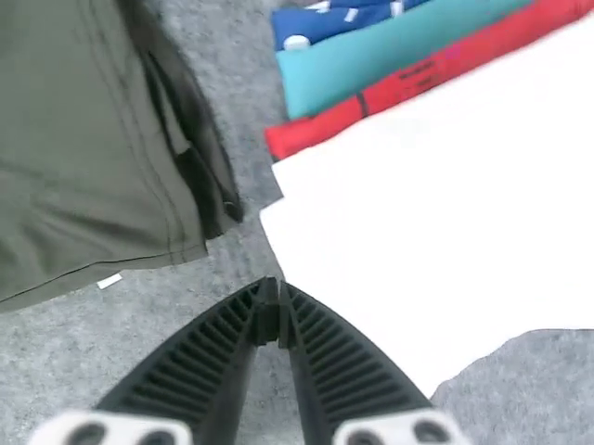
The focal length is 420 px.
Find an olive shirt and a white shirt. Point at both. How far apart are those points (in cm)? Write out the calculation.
Olive shirt: pixel (84, 138), depth ~ 23.3 cm
White shirt: pixel (436, 232), depth ~ 18.8 cm
Difference across the image ~ 18.8 cm
Depth difference = 23.3 - 18.8 = 4.5 cm
Total distance = sqrt(difference across the image**2 + depth difference**2) = sqrt(18.8**2 + 4.5**2) = 19.3 cm
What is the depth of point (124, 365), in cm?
26.6
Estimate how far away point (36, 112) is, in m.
0.23
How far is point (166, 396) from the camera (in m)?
0.08
